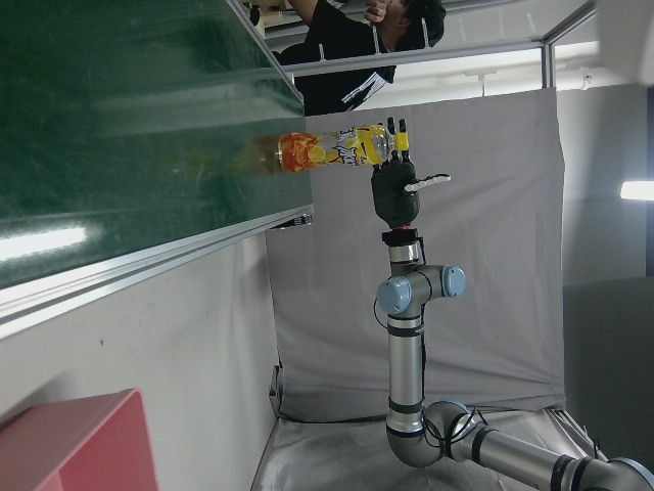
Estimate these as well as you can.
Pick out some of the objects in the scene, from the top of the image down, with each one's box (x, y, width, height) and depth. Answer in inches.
1. gray curtain: [267, 90, 297, 331]; 59.4 in
2. pink box: [0, 389, 158, 102]; 18.9 in

